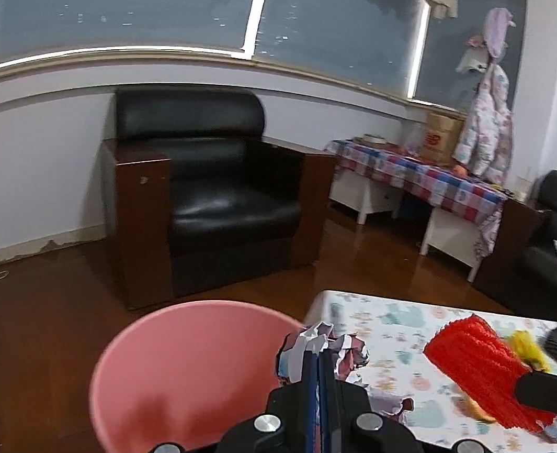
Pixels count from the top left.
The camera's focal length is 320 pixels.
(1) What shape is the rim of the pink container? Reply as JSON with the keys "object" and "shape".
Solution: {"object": "pink container", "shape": "round"}
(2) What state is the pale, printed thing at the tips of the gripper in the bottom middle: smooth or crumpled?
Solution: It is crumpled.
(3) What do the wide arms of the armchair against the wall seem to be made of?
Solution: They seem to be made of dark brown wood.
(4) Identify the one closer to the camera: the spot at (160, 143) or the spot at (354, 97).
Solution: the spot at (160, 143)
(5) Work out how far the black armchair near (211, 196) is from the camera's viewpoint.
Solution: 1.27 m
